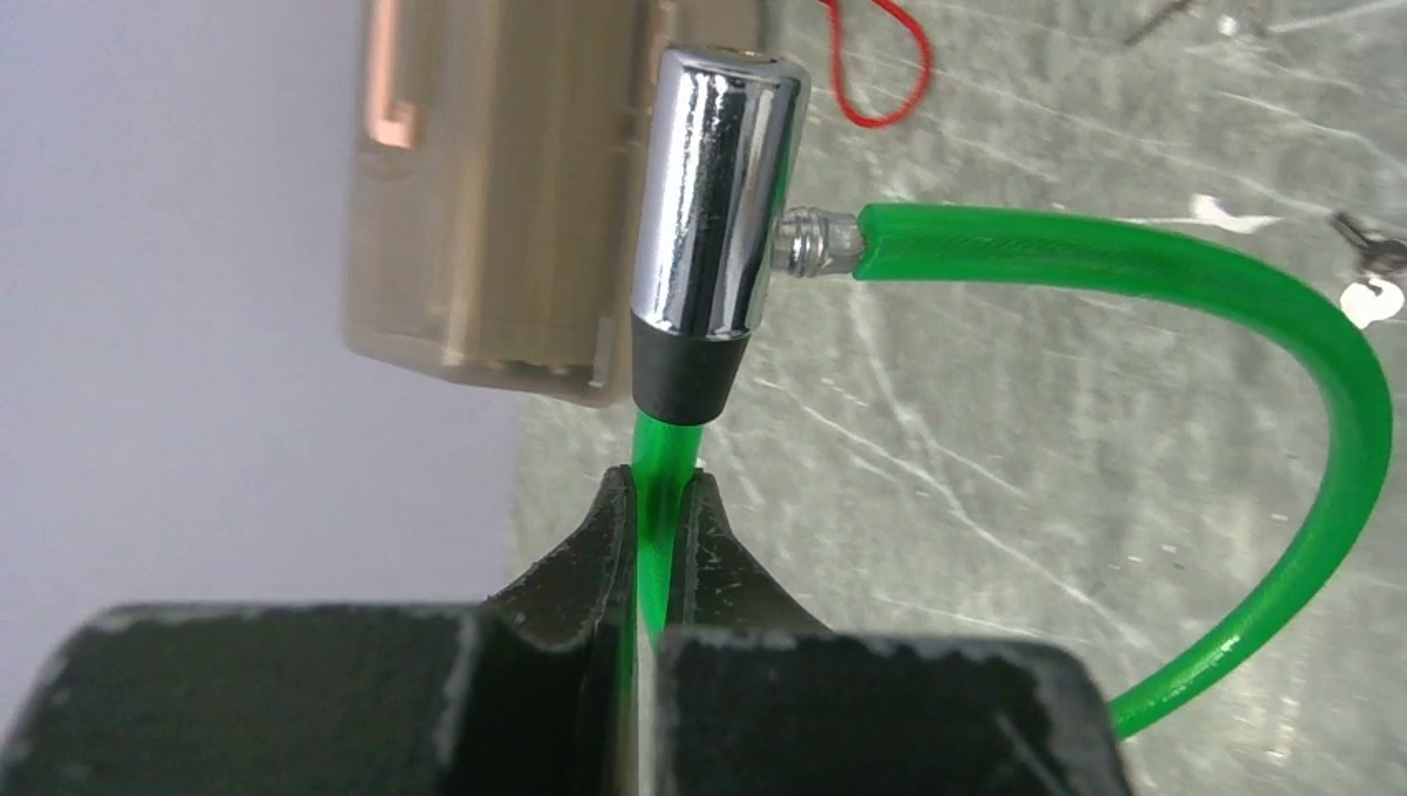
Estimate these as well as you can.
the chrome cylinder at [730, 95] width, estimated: 2 centimetres
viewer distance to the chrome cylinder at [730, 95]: 9 centimetres
